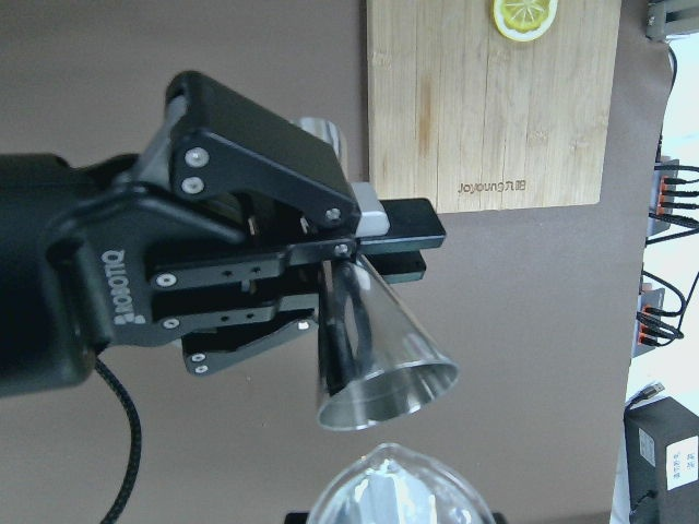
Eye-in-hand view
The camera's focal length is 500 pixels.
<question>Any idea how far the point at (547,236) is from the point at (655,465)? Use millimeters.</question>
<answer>420 mm.</answer>
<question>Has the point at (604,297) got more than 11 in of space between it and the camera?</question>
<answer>Yes.</answer>
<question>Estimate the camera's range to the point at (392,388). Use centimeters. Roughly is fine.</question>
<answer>15 cm.</answer>
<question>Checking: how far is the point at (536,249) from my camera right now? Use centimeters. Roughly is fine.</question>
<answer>54 cm.</answer>
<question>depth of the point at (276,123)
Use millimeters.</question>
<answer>147 mm.</answer>
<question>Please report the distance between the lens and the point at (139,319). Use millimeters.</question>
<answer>162 mm.</answer>
